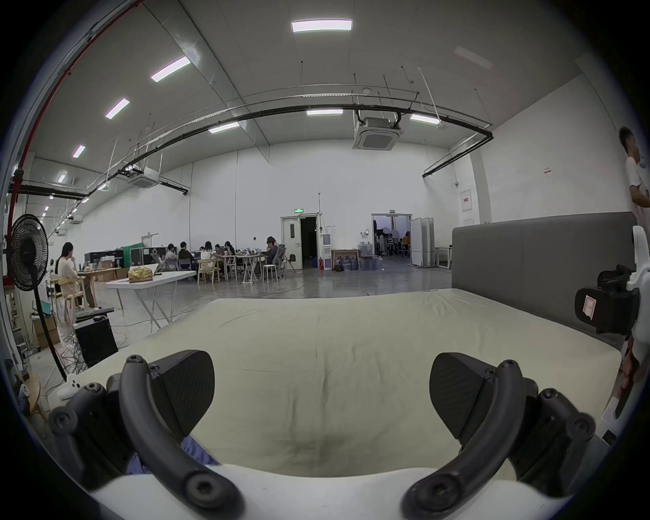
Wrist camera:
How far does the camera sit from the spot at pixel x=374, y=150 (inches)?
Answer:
277.9 in
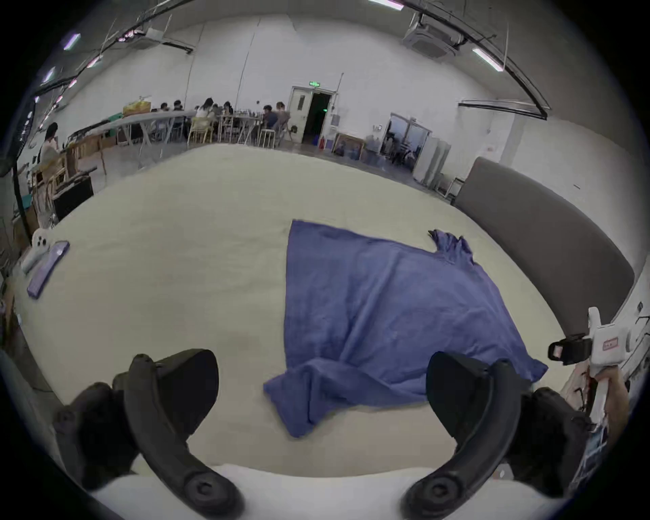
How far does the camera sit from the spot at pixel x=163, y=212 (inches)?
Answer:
13.0 in
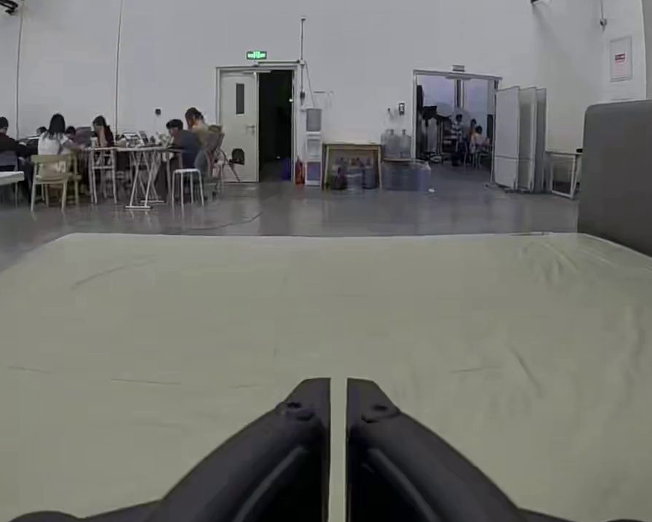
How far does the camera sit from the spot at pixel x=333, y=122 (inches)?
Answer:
275.6 in
